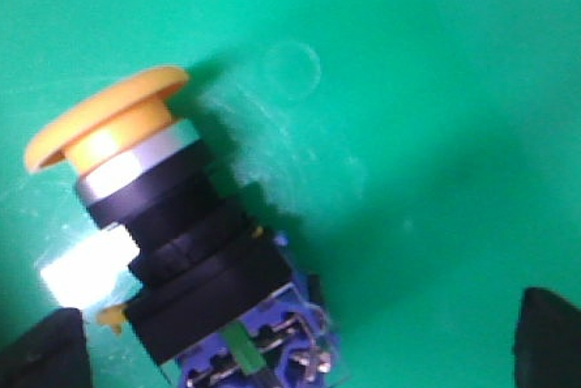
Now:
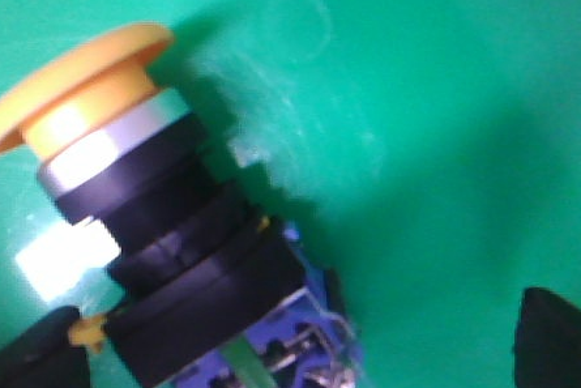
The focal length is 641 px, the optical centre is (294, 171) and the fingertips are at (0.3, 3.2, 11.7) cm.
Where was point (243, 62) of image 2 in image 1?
[247, 98]
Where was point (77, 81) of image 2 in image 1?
[113, 111]
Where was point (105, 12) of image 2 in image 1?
[131, 57]
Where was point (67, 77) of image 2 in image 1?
[104, 108]
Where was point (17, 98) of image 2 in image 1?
[63, 124]
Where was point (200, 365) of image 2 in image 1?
[203, 344]
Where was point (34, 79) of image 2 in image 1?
[78, 109]
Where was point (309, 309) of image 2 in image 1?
[294, 300]
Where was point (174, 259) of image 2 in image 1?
[184, 256]
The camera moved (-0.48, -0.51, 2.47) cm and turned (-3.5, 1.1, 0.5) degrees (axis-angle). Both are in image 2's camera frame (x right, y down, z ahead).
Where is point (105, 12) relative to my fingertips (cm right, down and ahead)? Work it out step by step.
In image 1: (131, 57)
Lens distortion: small
Without the rotation = (131, 57) rotated by (3.5, -1.1, -0.5) degrees = (114, 17)
Shift in x = 114 - 105 = 9 px, too small to triangulate
Estimated depth ≈ 13.7 cm
Right of the camera = (x - centre x) · depth / focal length = (105 - 294) · 13.7 / 641 = -4.0 cm
Down from the camera = (y - centre y) · depth / focal length = (12 - 171) · 13.7 / 641 = -3.4 cm
Offset = (right, down, depth) - fingertips = (-4.0, -3.4, 13.7) - (0.3, 3.2, 11.7) = (-4.3, -6.6, 2.0) cm
Between the fingers? no
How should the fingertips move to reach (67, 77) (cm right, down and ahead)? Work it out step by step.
In image 1: (104, 108)
Lens distortion: small
Without the rotation = (104, 108) rotated by (3.5, -1.1, -0.5) degrees = (88, 69)
Shift in x = 88 - 67 = 21 px
Pixels from centre = 88 - 294 = -206 px
Depth = (focal length · move right - pixels from centre · move ahead) / shift = (641 · (-0.48) - (-206) · 2.47) / 21 = (-307.68 - (-508.82)) / 21 = 201.14 / 21 = 9.6 cm
Right of the camera = (x - centre x) · depth / focal length = (67 - 294) · 9.6 / 641 = -3.4 cm
Down from the camera = (y - centre y) · depth / focal length = (77 - 171) · 9.6 / 641 = -1.4 cm
Offset = (right, down, depth) - fingertips = (-3.4, -1.4, 9.6) - (0.3, 3.2, 11.7) = (-3.7, -4.6, -2.1) cm
Between the fingers? no
